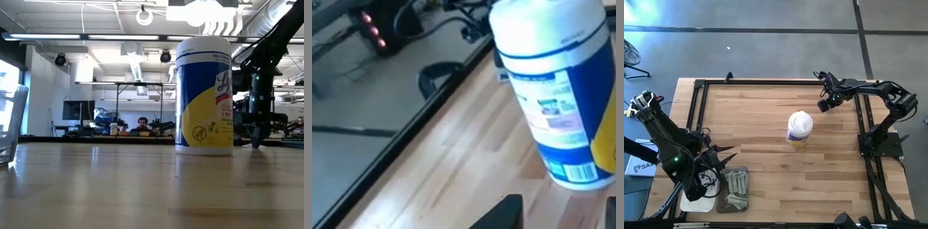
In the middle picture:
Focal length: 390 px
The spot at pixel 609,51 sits 37 cm from the camera.
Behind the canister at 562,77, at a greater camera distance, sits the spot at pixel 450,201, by 19 cm.
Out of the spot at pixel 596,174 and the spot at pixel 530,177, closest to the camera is the spot at pixel 596,174.
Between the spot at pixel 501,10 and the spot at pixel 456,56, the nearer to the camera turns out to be the spot at pixel 501,10.
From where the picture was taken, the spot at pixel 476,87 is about 78 cm away.
